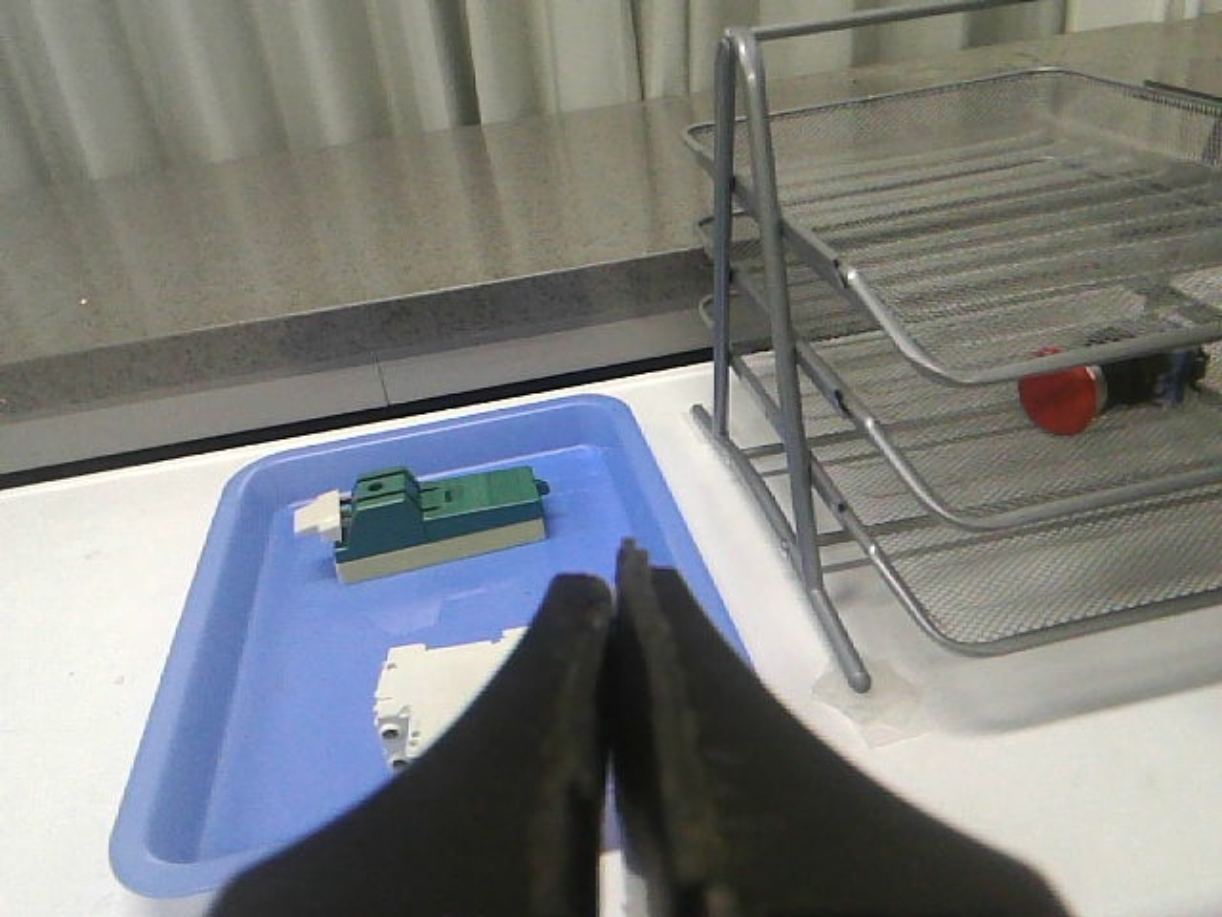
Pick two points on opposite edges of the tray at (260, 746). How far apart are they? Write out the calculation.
Real span ~ 28.3 cm
Edges: (151, 712), (664, 485)
Span in pixels = sqrt((664 - 151)**2 + (712 - 485)**2) = 561 px
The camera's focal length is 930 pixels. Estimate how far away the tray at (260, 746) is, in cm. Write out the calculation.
Depth = focal length * real span / span in pixels = 930 * 28.3 / 561 = 46.9 cm
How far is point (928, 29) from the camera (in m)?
1.136
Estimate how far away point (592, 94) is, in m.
1.171
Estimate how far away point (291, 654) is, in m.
0.495
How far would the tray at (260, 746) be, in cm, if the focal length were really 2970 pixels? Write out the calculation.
Depth = focal length * real span / span in pixels = 2970 * 28.3 / 561 = 149.8 cm
